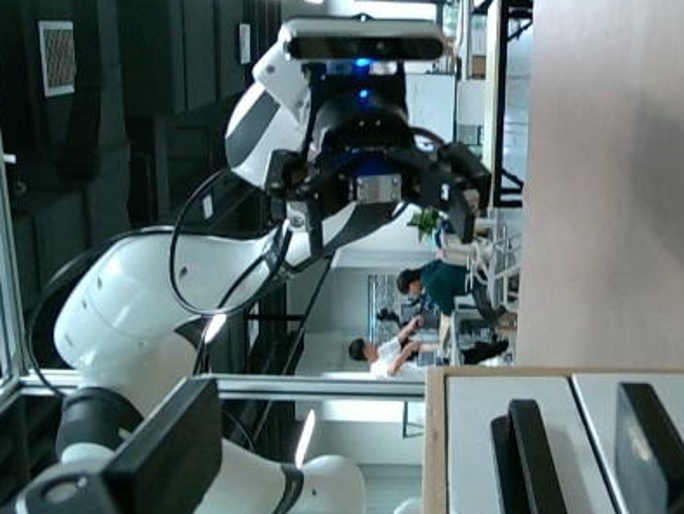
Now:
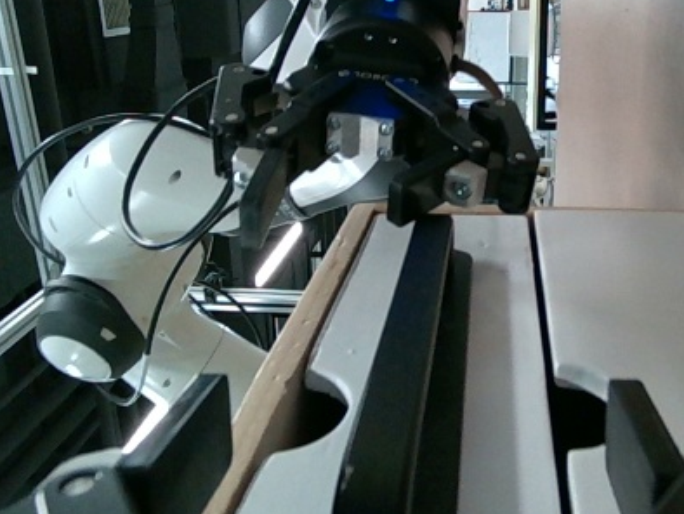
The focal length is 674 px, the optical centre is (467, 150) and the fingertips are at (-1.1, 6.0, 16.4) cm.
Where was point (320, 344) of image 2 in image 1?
[452, 511]
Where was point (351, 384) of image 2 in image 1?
out of view
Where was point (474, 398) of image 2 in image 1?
out of view
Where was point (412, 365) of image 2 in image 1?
out of view
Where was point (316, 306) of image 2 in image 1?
[439, 479]
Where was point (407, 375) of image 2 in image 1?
out of view
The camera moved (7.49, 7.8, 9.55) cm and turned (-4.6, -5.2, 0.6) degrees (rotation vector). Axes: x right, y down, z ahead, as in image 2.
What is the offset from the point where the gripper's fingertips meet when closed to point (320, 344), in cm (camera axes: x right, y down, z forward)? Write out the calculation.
Same point in image 1: (452, 511)
Lens distortion: small
With the camera's turn undone = (452, 511) rotated by (4.6, 5.2, -0.6) degrees = (516, 445)
Parallax in x = 516 - 320 = 196 px
Pixels from centre = 516 - 467 = 49 px
Depth = (focal length * move right - pixels from centre * move ahead) / parallax = (674 * 7.49 - 49 * 9.55) / 196 = (5048.26 - 467.95) / 196 = 4580.31 / 196 = 23.4 cm
Right of the camera = (x - centre x) * depth / focal length = (320 - 467) * 23.4 / 674 = -5.1 cm
Down from the camera = (y - centre y) * depth / focal length = (344 - 150) * 23.4 / 674 = 6.7 cm
Offset = (right, down, depth) - fingertips = (-5.1, 6.7, 23.4) - (-1.1, 6.0, 16.4) = (-4.0, 0.7, 7.0) cm
Between the fingers? no
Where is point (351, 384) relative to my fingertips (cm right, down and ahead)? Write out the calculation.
Same point in image 1: out of view, so can't triangulate
Estimated depth ≈ 20.8 cm
Right of the camera = (x - centre x) * depth / focal length = (351 - 467) * 20.8 / 674 = -3.6 cm
Down from the camera = (y - centre y) * depth / focal length = (384 - 150) * 20.8 / 674 = 7.2 cm
Offset = (right, down, depth) - fingertips = (-3.6, 7.2, 20.8) - (-1.1, 6.0, 16.4) = (-2.5, 1.2, 4.4) cm
Between the fingers? no
